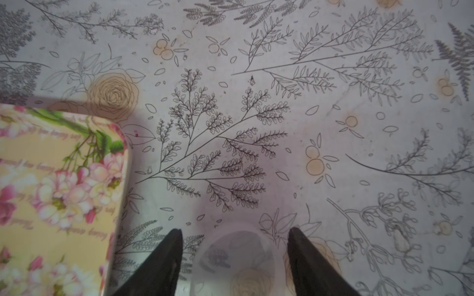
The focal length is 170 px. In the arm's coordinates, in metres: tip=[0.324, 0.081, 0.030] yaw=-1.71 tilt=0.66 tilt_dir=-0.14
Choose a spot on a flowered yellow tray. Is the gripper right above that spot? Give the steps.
Flowered yellow tray: at (65, 153)
Where the gripper would land: (235, 230)
Error right in the image: about -0.122 m
Error up in the image: about 0.048 m
Image right, in the arm's axes = (cos(yaw), sin(yaw)) = (cos(-1.71), sin(-1.71)) = (-0.139, -0.990)
Image up, in the arm's axes = (-sin(yaw), cos(yaw)) = (0.990, -0.139)
Move = error right * image right + error up * image up = -0.122 * (-0.139, -0.990) + 0.048 * (0.990, -0.139) = (0.064, 0.114) m
Target = tip + move = (0.324, 0.081) + (0.064, 0.114) = (0.388, 0.195) m
Length of the move = sqrt(0.064^2 + 0.114^2) = 0.131 m
Lined up (within 0.02 m)? 0.131 >= 0.02, so no
